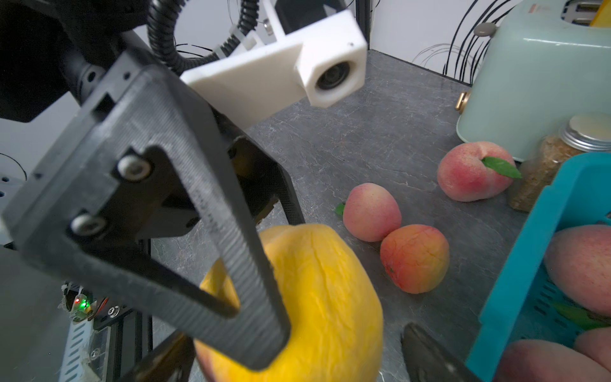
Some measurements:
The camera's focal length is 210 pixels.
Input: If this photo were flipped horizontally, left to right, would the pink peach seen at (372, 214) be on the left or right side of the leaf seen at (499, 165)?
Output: Right.
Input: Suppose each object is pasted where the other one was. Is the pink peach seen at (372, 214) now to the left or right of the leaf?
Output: Right.
